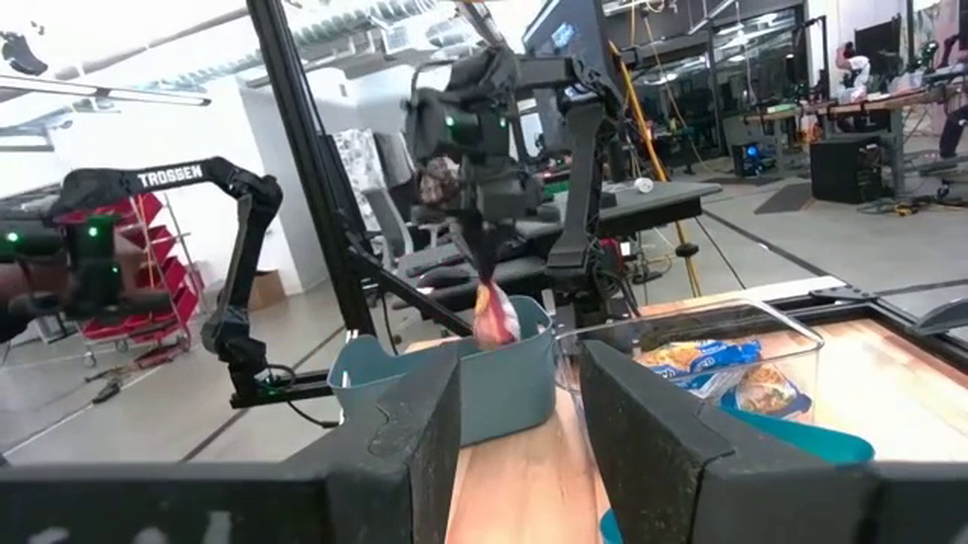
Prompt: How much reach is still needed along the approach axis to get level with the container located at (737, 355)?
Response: 0.317 m.

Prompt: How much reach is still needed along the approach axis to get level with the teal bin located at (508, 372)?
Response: 0.376 m.

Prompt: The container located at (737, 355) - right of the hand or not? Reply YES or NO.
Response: YES.

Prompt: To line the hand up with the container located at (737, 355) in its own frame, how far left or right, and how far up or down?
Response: Right by 0.239 m; down by 0.183 m.

